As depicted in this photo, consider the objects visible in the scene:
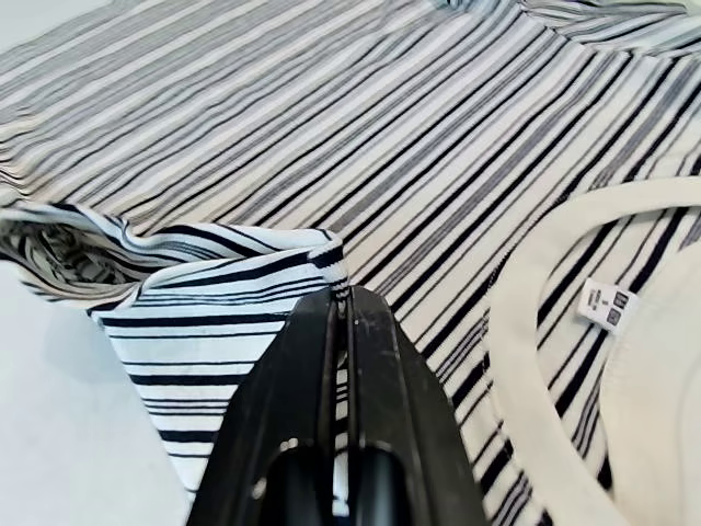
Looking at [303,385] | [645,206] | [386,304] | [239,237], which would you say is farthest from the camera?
[645,206]

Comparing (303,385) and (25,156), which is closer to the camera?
(303,385)

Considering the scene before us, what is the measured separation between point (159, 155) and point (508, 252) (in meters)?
0.223

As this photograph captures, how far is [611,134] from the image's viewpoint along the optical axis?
22.0 centimetres

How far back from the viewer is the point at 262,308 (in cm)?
10.7

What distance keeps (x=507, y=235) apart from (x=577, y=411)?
90 millimetres

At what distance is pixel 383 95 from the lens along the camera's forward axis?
0.801 feet

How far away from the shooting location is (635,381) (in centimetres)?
13.9

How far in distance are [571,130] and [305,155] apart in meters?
0.179

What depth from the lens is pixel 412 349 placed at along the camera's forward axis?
68 millimetres

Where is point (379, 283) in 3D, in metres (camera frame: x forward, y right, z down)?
(0.162, 0.013, 0.001)

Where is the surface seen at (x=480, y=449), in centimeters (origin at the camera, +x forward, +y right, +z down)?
(13.1, 5.0, 6.7)

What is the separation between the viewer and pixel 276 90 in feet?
0.815

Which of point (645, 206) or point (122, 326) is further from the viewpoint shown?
point (645, 206)

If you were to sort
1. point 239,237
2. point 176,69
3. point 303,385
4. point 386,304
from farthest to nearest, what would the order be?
1. point 176,69
2. point 239,237
3. point 386,304
4. point 303,385

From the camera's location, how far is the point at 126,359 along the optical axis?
11.8 cm

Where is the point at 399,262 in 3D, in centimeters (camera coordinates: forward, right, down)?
(16.9, 2.4, -1.0)

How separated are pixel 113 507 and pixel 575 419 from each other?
18.0 centimetres

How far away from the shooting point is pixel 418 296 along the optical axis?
0.522 feet

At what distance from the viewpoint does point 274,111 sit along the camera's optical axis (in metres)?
0.237

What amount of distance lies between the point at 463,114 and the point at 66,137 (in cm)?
27.9

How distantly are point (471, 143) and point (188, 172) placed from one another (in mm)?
183

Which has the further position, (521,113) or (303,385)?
(521,113)
